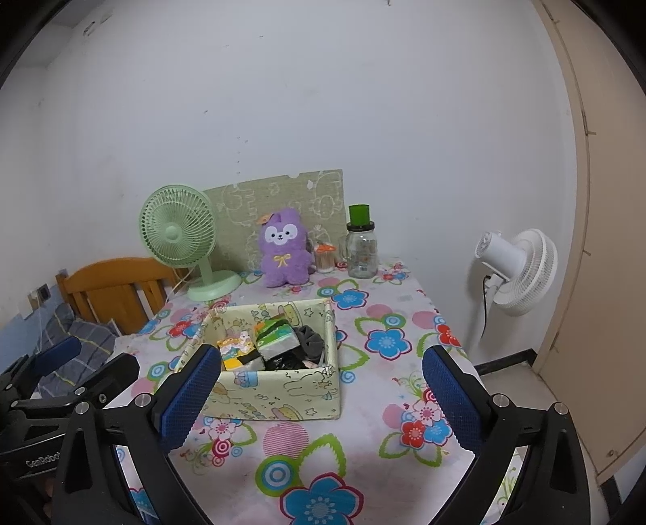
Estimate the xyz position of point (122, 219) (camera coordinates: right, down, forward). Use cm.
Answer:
(-74.8, -21.6, 70.0)

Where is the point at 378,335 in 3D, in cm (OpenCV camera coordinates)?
(10.3, 10.5, 42.7)

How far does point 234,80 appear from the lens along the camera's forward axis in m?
0.538

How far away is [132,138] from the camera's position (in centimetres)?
58.2

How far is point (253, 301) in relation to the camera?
0.595 metres

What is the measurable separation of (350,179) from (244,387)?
2.015 feet

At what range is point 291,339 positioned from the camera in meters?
0.312

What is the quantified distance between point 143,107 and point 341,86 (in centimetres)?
67.3

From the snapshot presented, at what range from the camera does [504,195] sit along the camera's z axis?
0.667 metres

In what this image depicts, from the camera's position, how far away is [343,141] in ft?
2.073

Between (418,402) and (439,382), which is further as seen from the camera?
(418,402)

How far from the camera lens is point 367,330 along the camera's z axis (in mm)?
444

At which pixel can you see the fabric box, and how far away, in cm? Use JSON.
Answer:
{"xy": [279, 388], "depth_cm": 24.6}

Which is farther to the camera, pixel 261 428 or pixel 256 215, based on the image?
pixel 256 215

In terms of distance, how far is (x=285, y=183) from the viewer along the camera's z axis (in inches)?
26.91

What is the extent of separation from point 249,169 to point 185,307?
0.434 meters

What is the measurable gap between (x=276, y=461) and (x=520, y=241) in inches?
33.27
